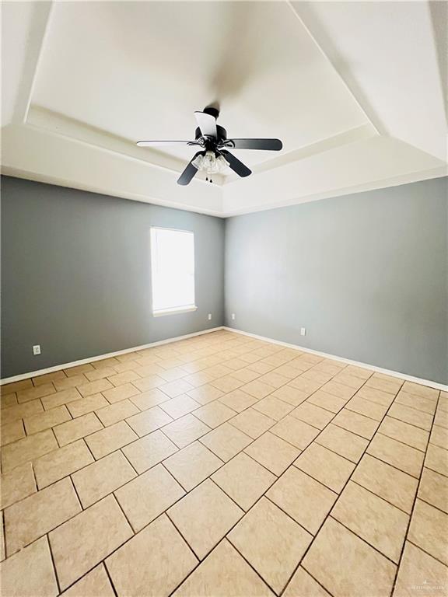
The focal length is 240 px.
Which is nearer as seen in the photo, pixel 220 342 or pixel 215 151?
pixel 215 151

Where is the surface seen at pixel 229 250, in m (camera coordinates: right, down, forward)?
(0.10, -0.97, 4.87)

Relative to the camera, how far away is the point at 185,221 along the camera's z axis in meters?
4.28

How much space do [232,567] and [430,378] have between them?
9.40 feet

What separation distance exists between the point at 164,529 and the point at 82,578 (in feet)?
1.21

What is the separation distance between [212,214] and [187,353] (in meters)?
2.58

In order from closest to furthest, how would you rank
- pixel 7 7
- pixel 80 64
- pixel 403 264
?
pixel 7 7, pixel 80 64, pixel 403 264

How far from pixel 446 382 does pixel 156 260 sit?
4151mm

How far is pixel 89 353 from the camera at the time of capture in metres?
3.35

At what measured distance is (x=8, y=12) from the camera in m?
1.13

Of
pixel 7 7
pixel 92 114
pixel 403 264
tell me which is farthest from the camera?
pixel 403 264

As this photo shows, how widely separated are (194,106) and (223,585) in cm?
325

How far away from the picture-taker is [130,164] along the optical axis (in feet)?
10.2

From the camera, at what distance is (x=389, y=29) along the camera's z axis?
1102mm

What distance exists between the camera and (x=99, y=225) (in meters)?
3.29

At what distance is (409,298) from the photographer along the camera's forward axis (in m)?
2.82

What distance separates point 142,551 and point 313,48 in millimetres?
3086

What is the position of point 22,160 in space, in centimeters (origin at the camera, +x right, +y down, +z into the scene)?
(-204, -140, 243)

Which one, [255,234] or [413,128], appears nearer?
[413,128]

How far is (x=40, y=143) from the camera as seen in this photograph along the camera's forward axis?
8.09ft

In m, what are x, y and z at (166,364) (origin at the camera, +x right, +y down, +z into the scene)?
(-0.79, 0.92, 3.32)

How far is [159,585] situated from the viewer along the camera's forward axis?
3.37 feet
